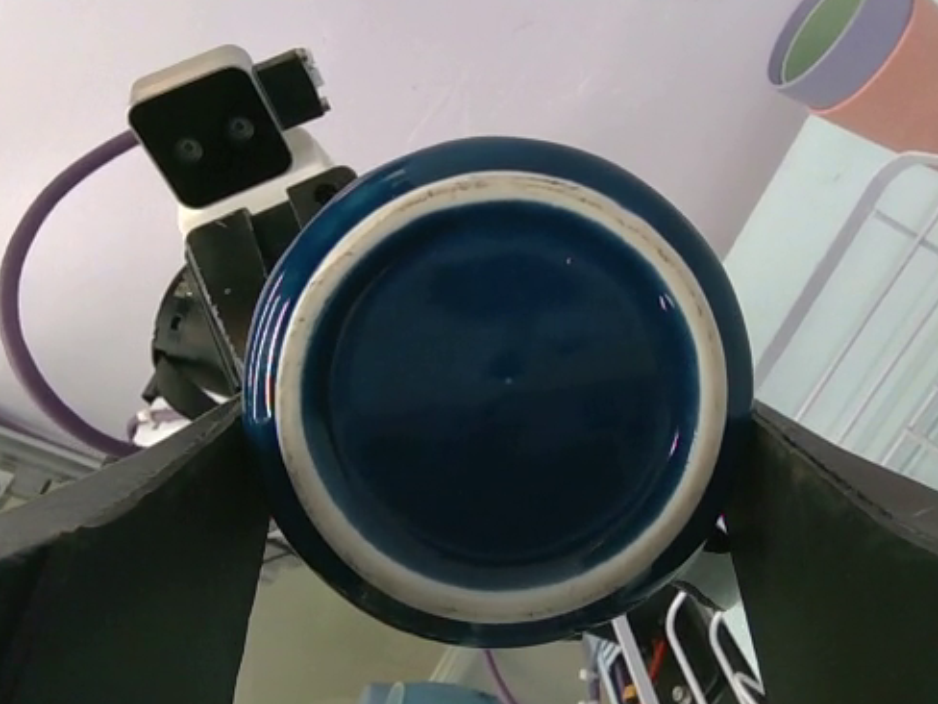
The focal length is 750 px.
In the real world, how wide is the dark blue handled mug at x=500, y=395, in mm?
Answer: Around 77 millimeters.
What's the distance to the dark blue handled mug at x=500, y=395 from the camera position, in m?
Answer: Around 0.117 meters.
